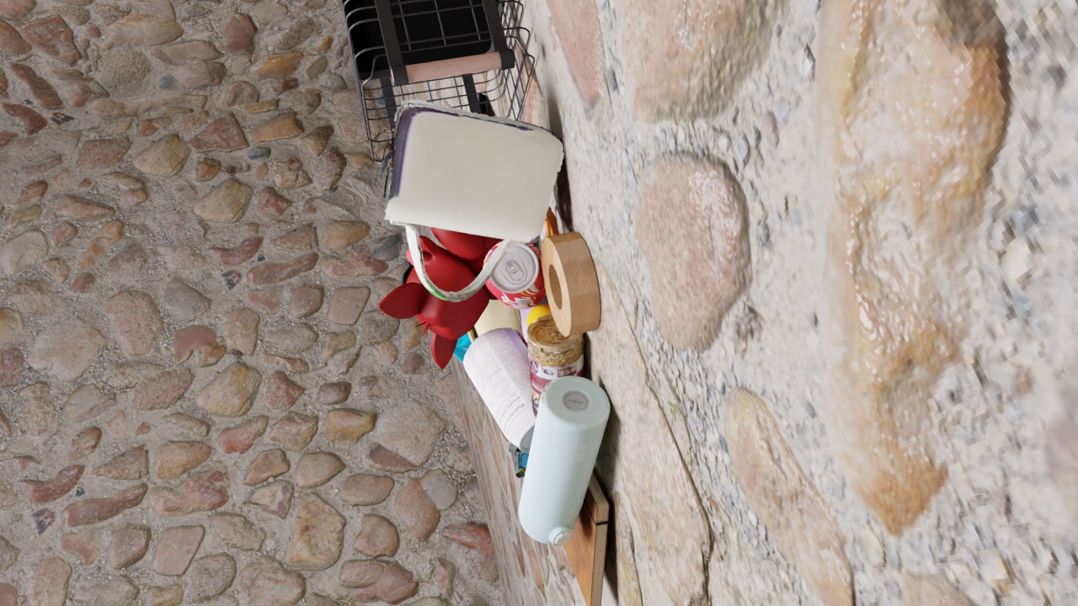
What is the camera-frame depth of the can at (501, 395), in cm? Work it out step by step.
Opposite edges: (471, 342), (529, 448)
Physical span parallel to the image plane ≈ 13.8 cm
Span in the image = √((529 − 471)² + (448 − 342)²) = 121 px
Focal length ≈ 770 px
Depth = focal length × physical span / span in the image = 770 × 13.8 / 121 = 87.8 cm
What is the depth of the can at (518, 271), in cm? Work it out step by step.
Opposite edges: (515, 242), (515, 309)
Physical span parallel to the image plane ≈ 6.9 cm
Span in the image = 309 − 242 = 67 px
Depth = focal length × physical span / span in the image = 770 × 6.9 / 67 = 79.3 cm
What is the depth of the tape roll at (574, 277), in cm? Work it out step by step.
Opposite edges: (561, 233), (581, 333)
Physical span parallel to the image plane ≈ 9.4 cm
Span in the image = √((581 − 561)² + (333 − 233)²) = 102 px
Depth = focal length × physical span / span in the image = 770 × 9.4 / 102 = 71.0 cm
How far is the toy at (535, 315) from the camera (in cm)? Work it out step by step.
Opposite edges: (545, 295), (524, 340)
Physical span parallel to the image plane ≈ 5.7 cm
Span in the image = √((545 − 524)² + (340 − 295)²) = 50 px
Depth = focal length × physical span / span in the image = 770 × 5.7 / 50 = 87.8 cm
